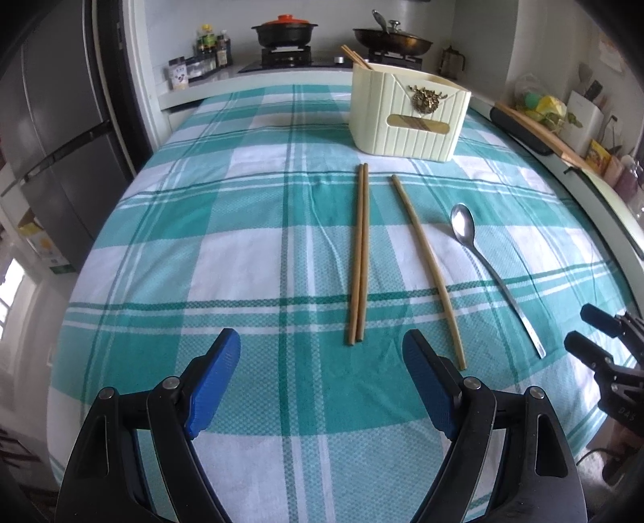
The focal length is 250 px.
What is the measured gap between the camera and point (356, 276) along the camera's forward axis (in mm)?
193

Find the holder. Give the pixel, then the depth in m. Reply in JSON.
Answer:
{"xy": [407, 117], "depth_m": 0.275}

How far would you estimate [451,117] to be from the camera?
266mm

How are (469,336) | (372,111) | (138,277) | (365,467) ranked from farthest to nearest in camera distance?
(372,111)
(138,277)
(469,336)
(365,467)

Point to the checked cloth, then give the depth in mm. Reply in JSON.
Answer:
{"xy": [201, 241], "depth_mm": 218}

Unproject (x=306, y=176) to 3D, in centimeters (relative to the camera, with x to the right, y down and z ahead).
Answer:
(-1.6, -10.7, 28.3)

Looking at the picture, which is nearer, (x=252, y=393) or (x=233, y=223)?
(x=252, y=393)

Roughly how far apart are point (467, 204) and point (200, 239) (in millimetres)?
310

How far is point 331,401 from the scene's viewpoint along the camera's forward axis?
13.8 cm

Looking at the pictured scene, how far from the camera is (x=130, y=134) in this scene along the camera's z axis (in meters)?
0.52

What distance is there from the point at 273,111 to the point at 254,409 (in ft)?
1.71

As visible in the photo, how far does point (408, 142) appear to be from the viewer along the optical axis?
0.31 metres

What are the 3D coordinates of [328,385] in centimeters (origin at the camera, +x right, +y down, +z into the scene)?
(0.6, 7.5, 14.5)

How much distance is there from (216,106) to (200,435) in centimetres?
67.0

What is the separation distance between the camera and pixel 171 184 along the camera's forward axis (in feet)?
0.92

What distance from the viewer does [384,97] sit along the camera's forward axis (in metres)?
0.25

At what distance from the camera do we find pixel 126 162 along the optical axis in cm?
59.6

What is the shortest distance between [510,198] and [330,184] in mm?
278

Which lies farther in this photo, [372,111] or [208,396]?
[372,111]
